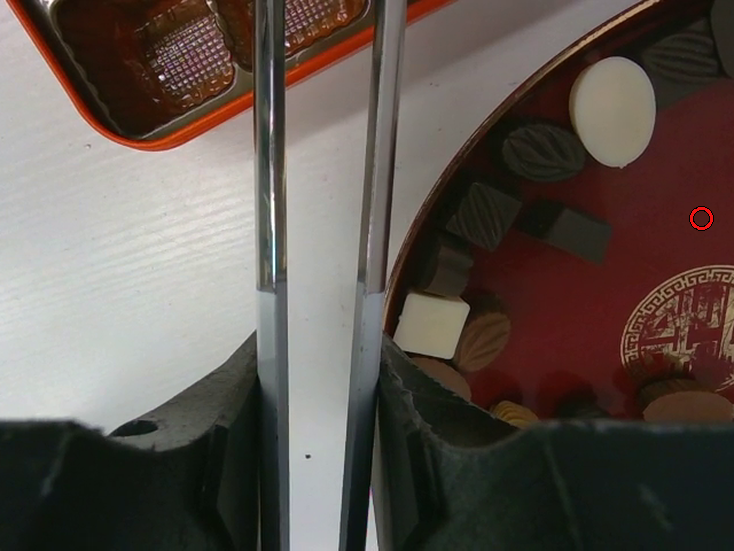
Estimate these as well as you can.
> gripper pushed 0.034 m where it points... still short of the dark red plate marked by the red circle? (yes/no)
Yes.
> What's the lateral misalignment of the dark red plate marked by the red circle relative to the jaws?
0.159 m to the right.
